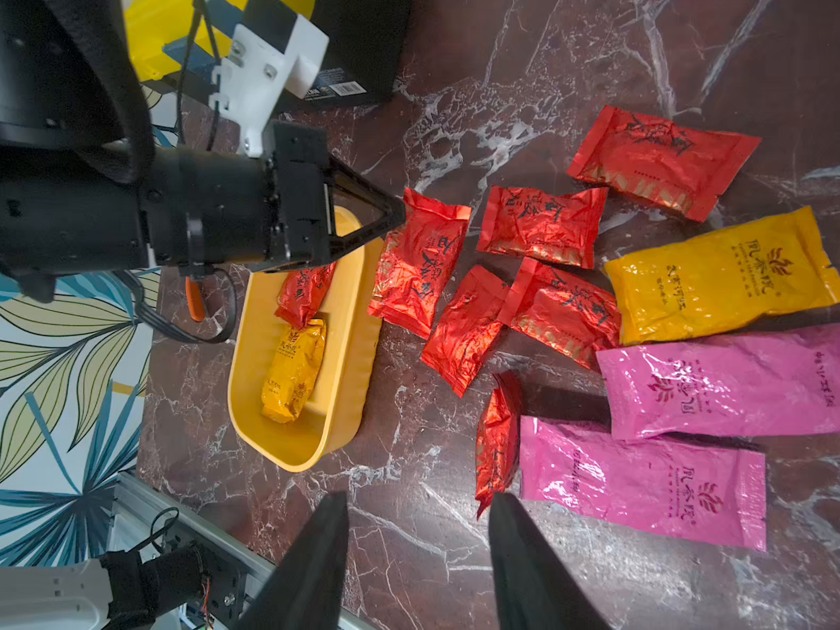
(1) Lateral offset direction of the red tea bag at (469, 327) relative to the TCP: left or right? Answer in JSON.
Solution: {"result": "right"}
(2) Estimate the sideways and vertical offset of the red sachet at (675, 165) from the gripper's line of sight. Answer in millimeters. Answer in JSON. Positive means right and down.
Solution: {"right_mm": 170, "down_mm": -59}
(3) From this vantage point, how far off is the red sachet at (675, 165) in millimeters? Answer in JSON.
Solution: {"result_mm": 238}
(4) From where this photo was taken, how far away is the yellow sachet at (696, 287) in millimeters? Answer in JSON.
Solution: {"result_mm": 219}
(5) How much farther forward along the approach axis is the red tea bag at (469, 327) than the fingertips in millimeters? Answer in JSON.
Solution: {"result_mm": 205}
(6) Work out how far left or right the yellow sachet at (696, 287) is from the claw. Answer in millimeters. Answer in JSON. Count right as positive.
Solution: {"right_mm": 170}
